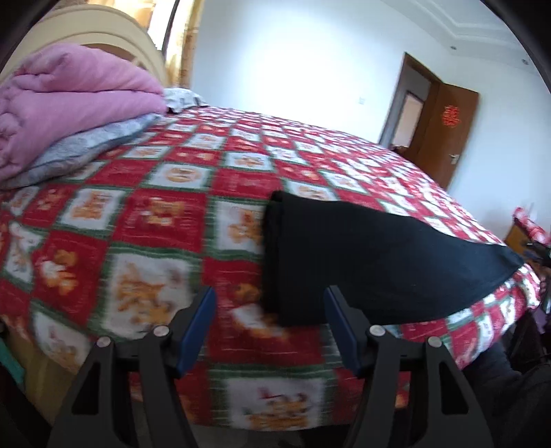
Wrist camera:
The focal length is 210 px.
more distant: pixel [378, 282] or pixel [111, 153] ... pixel [111, 153]
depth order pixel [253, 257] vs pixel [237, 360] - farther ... pixel [253, 257]
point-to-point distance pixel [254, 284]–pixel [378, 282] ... 12.2 cm
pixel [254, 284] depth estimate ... 17.0 cm
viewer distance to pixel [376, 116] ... 216.6 cm
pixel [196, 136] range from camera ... 46.5 cm
